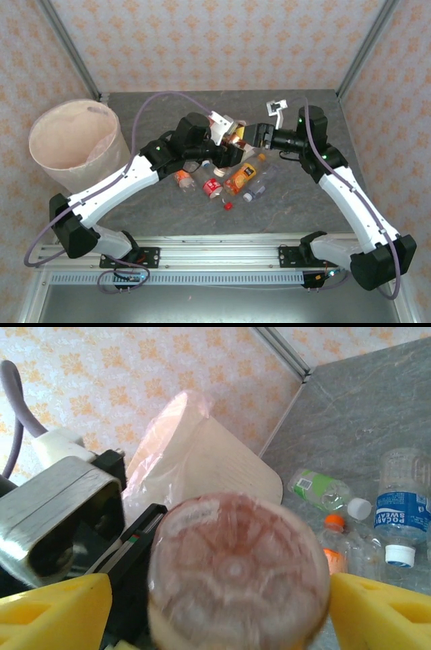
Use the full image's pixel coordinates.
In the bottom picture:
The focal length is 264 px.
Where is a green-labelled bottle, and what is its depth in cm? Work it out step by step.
Position in the image: (316, 488)
Edge pixels: (324, 510), (337, 479)
Apparent size = √((337 - 324)² + (510 - 479)²) = 34 px
Actual size ≈ 5.7 cm
Distance = focal length · actual size / apparent size = 264 · 5.7 / 34 = 44.3 cm
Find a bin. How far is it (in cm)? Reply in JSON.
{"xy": [208, 454], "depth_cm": 49.4}
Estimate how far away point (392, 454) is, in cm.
37.5
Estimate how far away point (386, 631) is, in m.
0.064
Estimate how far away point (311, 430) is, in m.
0.648
